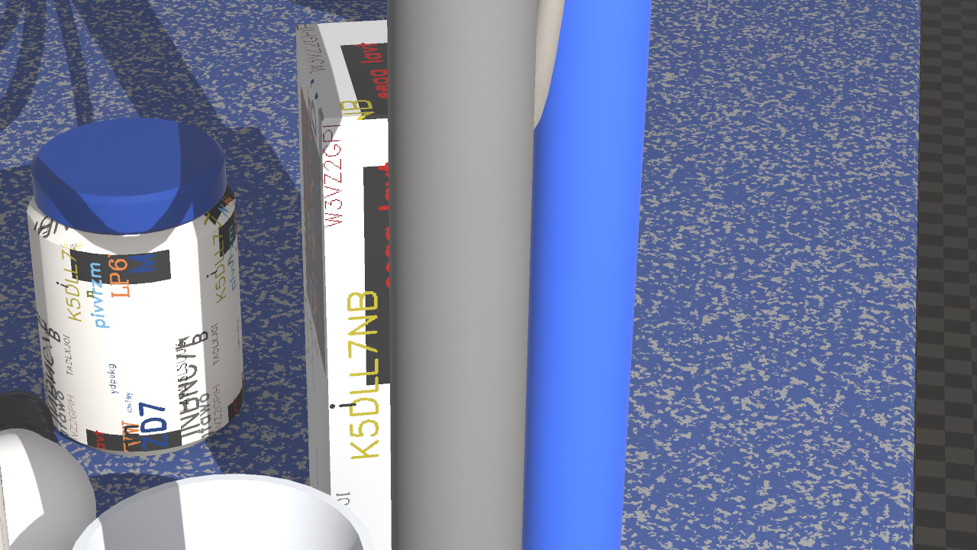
Answer this for the image: the jar seen at 137,285 closer to the camera than the spot at 880,121?
A: Yes
B: No
A

Answer this for the image: the spot at 39,105 closer to the camera than the spot at 266,487?
A: Yes
B: No
B

Answer this for the image: the spot at 498,343 closer to the camera than the spot at 165,154?
A: Yes
B: No
A

